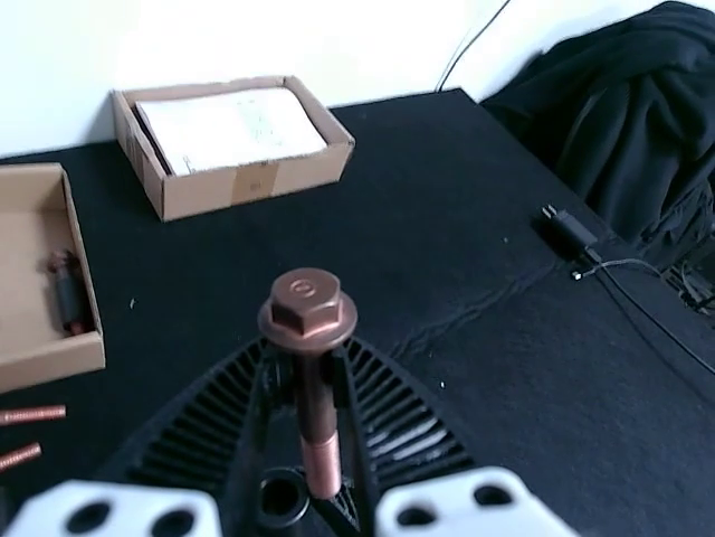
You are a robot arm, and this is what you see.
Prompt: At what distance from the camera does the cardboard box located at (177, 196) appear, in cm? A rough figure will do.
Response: 40 centimetres

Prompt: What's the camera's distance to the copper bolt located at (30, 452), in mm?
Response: 289 millimetres

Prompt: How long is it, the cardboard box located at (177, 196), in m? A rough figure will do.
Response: 0.20 metres

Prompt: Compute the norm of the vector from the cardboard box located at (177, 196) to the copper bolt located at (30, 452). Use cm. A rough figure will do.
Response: 20 centimetres

